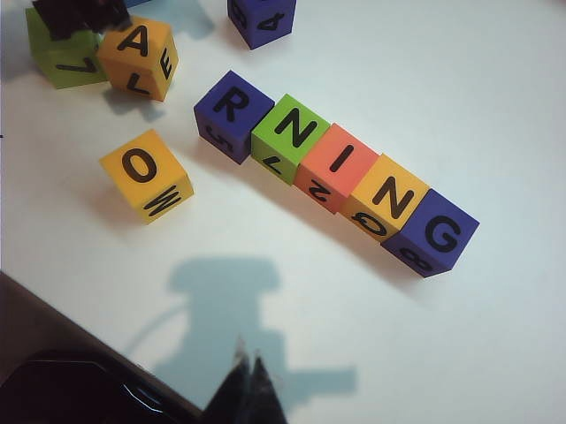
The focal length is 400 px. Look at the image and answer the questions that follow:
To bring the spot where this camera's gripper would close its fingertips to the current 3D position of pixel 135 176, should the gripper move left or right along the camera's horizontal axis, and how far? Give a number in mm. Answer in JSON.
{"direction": "left", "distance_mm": 112}

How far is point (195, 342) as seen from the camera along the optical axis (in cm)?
33.5

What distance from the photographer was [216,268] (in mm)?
354

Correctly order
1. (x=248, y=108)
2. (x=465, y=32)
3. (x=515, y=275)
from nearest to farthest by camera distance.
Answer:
(x=248, y=108) → (x=515, y=275) → (x=465, y=32)

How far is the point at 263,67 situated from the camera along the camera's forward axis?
417 millimetres

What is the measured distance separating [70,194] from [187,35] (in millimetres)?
198

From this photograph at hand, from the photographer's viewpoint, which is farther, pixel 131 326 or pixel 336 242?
pixel 336 242

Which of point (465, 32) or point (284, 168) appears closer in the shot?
point (284, 168)

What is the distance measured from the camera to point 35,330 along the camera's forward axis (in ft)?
3.407

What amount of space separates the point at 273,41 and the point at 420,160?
0.648 ft

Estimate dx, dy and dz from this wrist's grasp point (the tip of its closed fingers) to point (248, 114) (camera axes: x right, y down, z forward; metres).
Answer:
(-0.024, -0.116, 0.231)

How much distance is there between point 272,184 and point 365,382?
0.192 m

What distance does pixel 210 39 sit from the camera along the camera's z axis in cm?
41.9

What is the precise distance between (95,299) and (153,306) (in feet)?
0.157

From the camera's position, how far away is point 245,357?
0.333m

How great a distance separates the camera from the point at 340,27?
442mm

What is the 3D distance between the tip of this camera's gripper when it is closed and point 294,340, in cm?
26.0

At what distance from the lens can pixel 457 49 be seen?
0.452m

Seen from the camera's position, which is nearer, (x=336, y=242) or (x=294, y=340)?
(x=294, y=340)

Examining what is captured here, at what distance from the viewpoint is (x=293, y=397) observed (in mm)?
332

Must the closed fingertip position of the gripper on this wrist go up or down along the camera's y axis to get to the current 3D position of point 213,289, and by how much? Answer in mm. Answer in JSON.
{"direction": "down", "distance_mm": 31}

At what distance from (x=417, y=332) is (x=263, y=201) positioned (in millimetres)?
182

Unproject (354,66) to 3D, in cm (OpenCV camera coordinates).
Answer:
(7.0, -15.4, 43.0)

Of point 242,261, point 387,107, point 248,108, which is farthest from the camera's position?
point 387,107

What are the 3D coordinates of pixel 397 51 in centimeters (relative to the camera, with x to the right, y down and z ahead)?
(12.0, -17.4, 44.2)

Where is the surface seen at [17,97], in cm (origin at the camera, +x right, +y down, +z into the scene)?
(-25.4, -10.6, 37.8)

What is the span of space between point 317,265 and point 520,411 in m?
0.216
